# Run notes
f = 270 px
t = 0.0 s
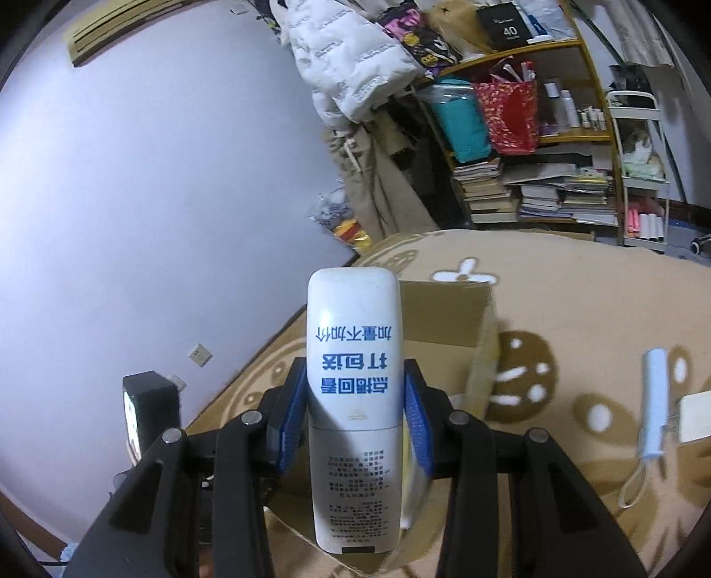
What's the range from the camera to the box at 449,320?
285 mm
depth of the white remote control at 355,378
95 mm
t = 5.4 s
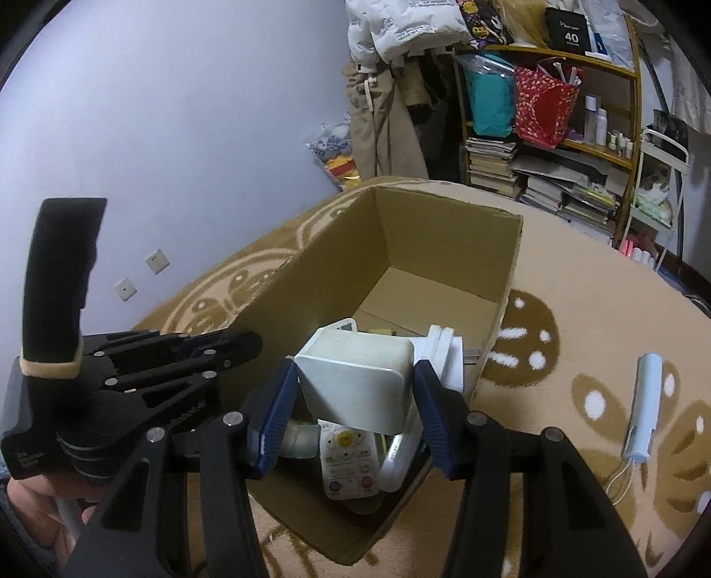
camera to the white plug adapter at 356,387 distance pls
106 mm
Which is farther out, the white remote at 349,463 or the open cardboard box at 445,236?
The open cardboard box
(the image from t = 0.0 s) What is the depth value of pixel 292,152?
1190 mm
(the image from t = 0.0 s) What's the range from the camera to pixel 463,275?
404 mm
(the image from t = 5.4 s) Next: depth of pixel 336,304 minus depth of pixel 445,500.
104 mm
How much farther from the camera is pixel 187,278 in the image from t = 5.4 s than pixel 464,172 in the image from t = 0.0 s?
158 mm
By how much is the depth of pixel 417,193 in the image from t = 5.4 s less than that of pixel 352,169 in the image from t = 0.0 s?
846 mm
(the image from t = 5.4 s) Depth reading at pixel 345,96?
1086 mm
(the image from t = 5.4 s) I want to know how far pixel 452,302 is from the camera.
272 mm
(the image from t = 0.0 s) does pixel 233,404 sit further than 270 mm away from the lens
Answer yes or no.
Yes
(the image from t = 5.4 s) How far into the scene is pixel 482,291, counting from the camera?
259 mm
